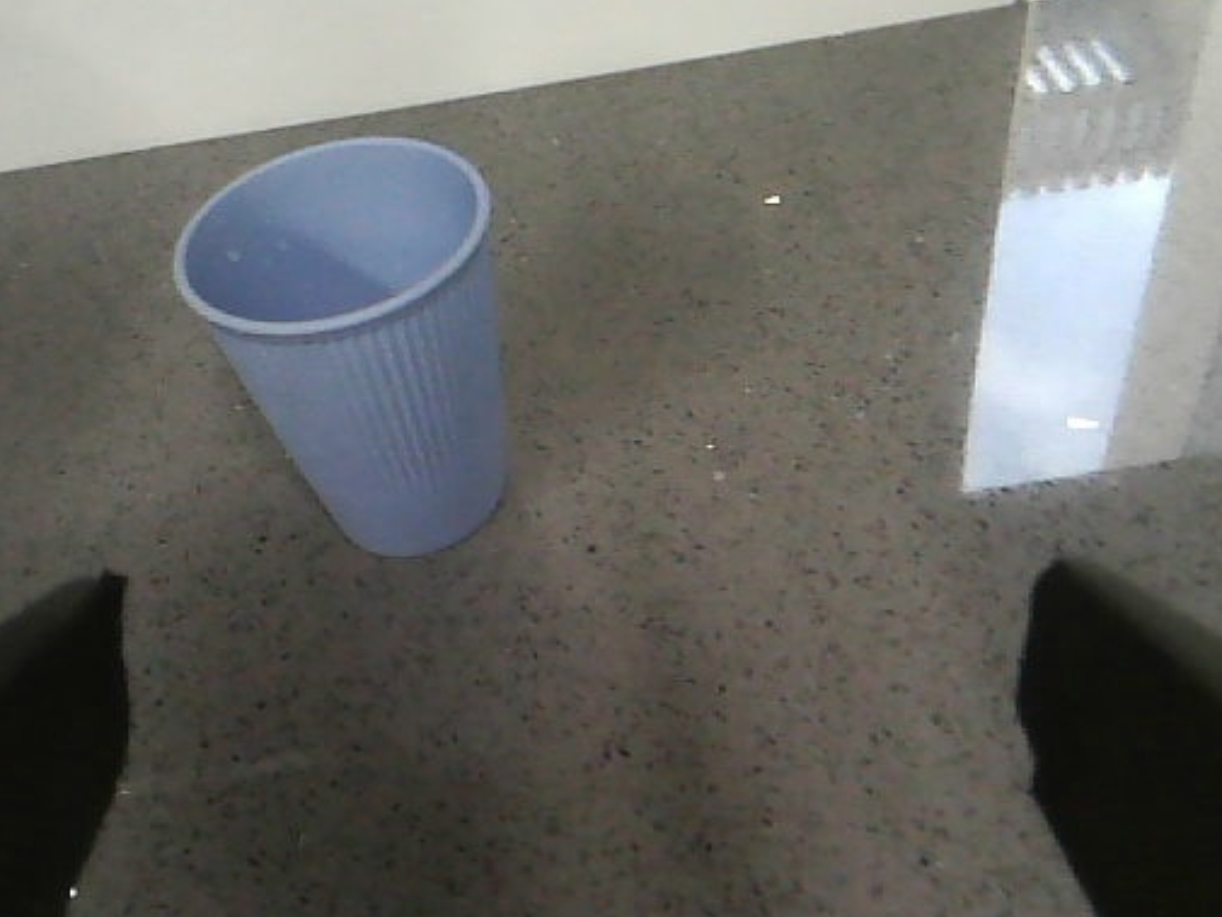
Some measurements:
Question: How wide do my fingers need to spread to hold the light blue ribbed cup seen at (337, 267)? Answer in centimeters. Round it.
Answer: 7 cm.

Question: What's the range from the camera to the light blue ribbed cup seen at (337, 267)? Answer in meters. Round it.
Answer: 0.35 m.

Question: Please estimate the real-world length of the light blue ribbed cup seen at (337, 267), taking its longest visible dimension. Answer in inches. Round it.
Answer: 5 in.

